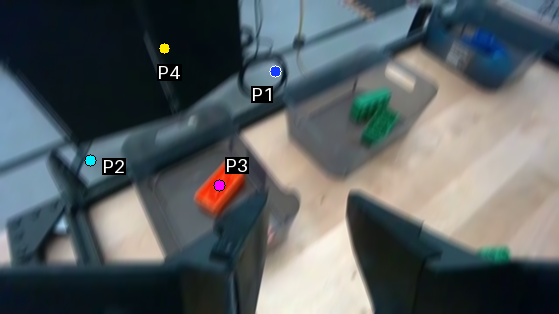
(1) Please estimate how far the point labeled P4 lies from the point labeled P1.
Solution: 70.9 cm
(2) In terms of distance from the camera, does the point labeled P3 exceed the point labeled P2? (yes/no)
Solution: no
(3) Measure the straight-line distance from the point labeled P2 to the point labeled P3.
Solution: 142.9 cm
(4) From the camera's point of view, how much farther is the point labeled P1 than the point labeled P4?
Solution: 50.0 cm
